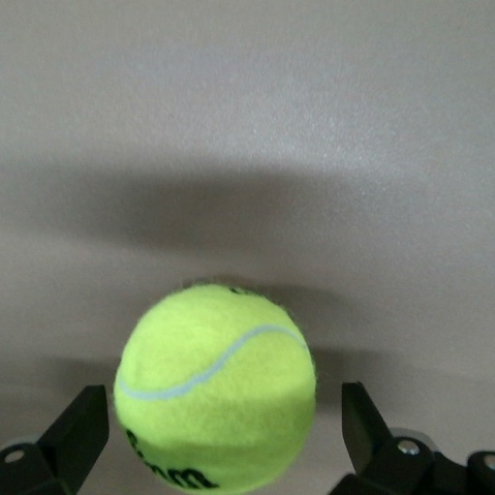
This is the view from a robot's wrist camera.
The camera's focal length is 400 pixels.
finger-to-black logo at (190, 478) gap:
2 inches
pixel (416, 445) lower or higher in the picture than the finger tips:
lower
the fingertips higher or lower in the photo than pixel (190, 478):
higher
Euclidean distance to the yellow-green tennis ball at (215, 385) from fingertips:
2 inches
